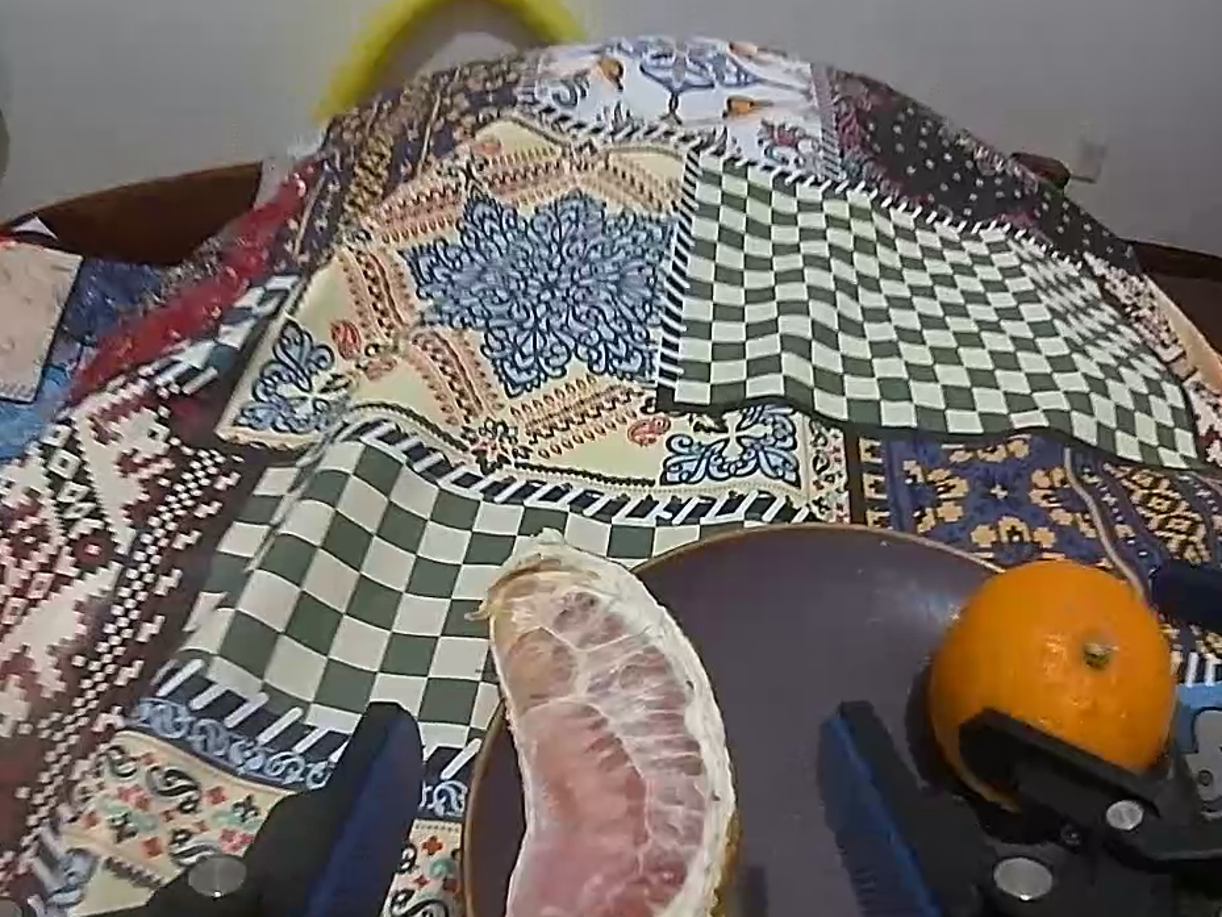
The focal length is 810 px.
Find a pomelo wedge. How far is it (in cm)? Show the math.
Location: (611, 784)
Endpoints: (522, 785), (733, 774)
Size in pixels = √((733 - 522)² + (785 - 774)²) = 211 px
Physical size ≈ 4.8 cm
Distance = focal length · physical size / size in pixels = 810 · 4.8 / 211 = 18.4 cm
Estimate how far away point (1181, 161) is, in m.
1.391
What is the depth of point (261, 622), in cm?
20.2
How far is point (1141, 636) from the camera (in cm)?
16.9
